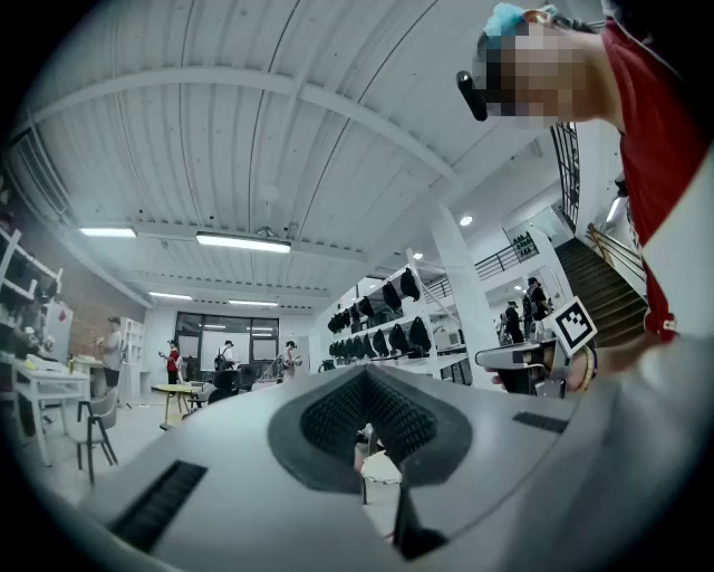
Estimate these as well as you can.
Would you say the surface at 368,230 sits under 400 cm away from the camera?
Yep
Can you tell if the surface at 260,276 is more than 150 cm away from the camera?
Yep
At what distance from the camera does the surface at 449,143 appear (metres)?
1.281 m
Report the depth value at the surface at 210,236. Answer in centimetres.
153.4 cm
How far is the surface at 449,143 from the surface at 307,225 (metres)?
1.967 m
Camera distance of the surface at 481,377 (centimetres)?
113.9 cm
